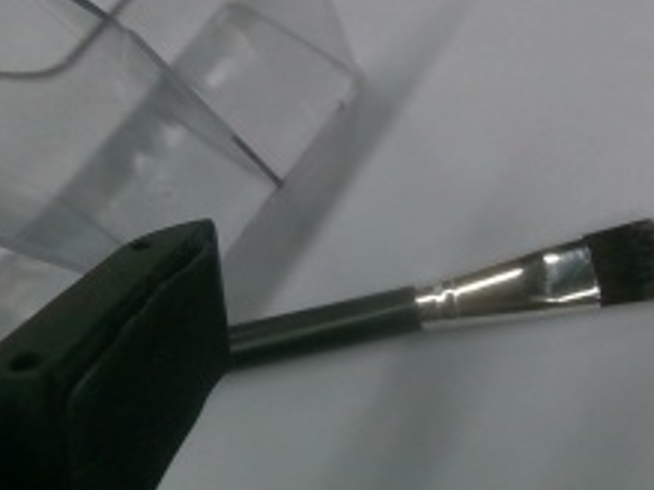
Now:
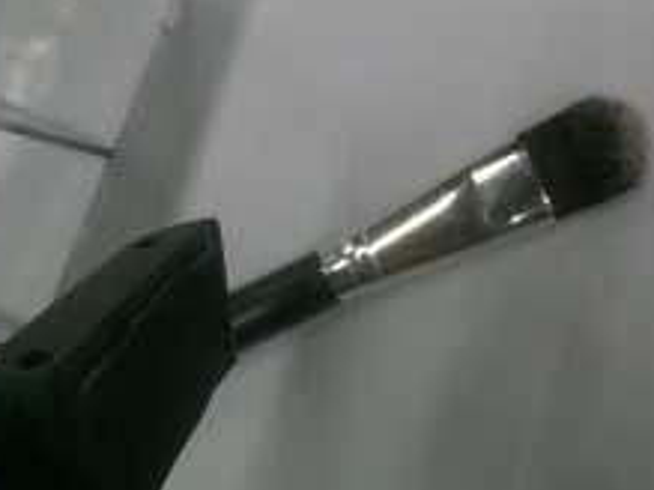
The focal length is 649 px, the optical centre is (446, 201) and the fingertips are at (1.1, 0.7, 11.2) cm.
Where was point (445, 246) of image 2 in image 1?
[513, 305]
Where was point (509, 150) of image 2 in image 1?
[575, 245]
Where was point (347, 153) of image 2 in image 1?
[454, 220]
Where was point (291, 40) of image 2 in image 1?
[429, 131]
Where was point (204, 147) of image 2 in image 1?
[347, 194]
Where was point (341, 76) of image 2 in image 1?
[461, 164]
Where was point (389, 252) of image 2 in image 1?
[469, 298]
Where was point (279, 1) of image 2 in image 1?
[427, 103]
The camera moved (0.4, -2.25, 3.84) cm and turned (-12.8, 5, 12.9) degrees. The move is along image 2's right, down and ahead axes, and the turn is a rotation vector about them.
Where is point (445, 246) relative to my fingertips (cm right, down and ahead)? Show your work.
Match in image 1: (513, 305)
Lens distortion: small
Corrected for the turn = (513, 305) rotated by (12.8, -5, -12.9) degrees = (461, 149)
Disparity in y = 149 − 246 = -97 px
Pixels from centre = 149 − 201 = -52 px
Depth = (focal length × move down − pixels from centre × move ahead) ÷ disparity = (649 × (-2.25) − (-52) × 3.84) ÷ (-97) = (-1460.25 − (-199.68)) ÷ (-97) = -1260.57 ÷ (-97) = 13.0 cm
Right of the camera = (x − centre x) × depth ÷ focal length = (445 − 446) × 13.0 ÷ 649 = 0.0 cm
Down from the camera = (y − centre y) × depth ÷ focal length = (246 − 201) × 13.0 ÷ 649 = 0.9 cm
Offset = (right, down, depth) − fingertips = (0.0, 0.9, 13.0) − (1.1, 0.7, 11.2) = (-1.1, 0.2, 1.8) cm
Between the fingers? no
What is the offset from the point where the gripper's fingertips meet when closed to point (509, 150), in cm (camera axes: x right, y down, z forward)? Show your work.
Match in image 1: (575, 245)
Lens distortion: small
Corrected for the turn = (575, 245) rotated by (12.8, -5, -12.9) degrees = (509, 77)
Disparity in y = 77 − 150 = -73 px
Pixels from centre = 77 − 201 = -124 px
Depth = (focal length × move down − pixels from centre × move ahead) ÷ disparity = (649 × (-2.25) − (-124) × 3.84) ÷ (-73) = (-1460.25 − (-476.16)) ÷ (-73) = -984.09 ÷ (-73) = 13.5 cm
Right of the camera = (x − centre x) × depth ÷ focal length = (509 − 446) × 13.5 ÷ 649 = 1.3 cm
Down from the camera = (y − centre y) × depth ÷ focal length = (150 − 201) × 13.5 ÷ 649 = -1.1 cm
Offset = (right, down, depth) − fingertips = (1.3, -1.1, 13.5) − (1.1, 0.7, 11.2) = (0.2, -1.8, 2.3) cm
Between the fingers? no
